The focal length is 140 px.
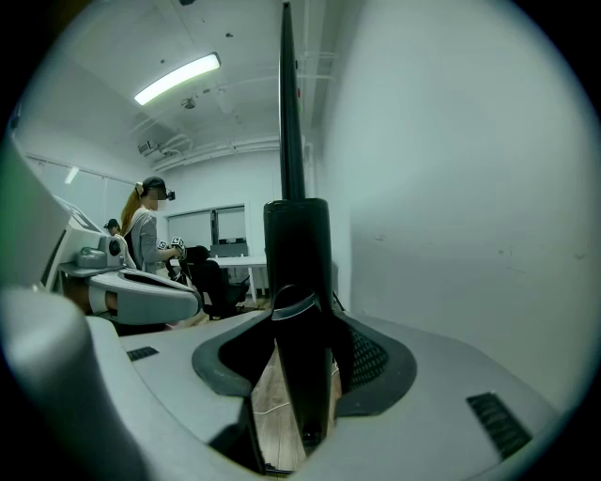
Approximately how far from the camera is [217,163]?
107.00 inches

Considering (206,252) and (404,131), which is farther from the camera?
(206,252)

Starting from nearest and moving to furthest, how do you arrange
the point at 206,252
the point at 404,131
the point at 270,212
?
the point at 270,212 → the point at 404,131 → the point at 206,252

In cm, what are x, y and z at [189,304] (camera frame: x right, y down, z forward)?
(-10.9, 6.3, 10.9)

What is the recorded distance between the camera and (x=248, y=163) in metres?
2.717

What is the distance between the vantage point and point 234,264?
2.178 meters

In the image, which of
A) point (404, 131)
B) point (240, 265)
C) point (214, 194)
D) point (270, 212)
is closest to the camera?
point (270, 212)

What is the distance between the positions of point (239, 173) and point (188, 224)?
1.784 meters

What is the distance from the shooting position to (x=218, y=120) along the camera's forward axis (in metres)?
2.174

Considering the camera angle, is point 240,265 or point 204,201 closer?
point 240,265

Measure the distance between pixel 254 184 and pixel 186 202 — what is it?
1.812 m

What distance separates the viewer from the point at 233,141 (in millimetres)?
2347

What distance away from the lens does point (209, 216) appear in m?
2.886

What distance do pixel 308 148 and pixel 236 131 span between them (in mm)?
1658

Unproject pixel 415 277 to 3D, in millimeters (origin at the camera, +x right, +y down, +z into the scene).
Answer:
(541, 183, 560)

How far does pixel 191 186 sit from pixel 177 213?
2.496 ft

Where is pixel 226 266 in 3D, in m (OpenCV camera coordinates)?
(-1.229, 0.444, 2.149)

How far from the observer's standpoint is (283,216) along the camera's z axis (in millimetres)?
89

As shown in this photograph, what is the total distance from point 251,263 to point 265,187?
5.097ft

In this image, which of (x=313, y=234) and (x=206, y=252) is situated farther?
(x=206, y=252)

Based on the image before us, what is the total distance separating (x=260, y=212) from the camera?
2.806 m

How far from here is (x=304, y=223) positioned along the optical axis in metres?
0.090

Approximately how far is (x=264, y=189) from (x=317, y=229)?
2.967 metres
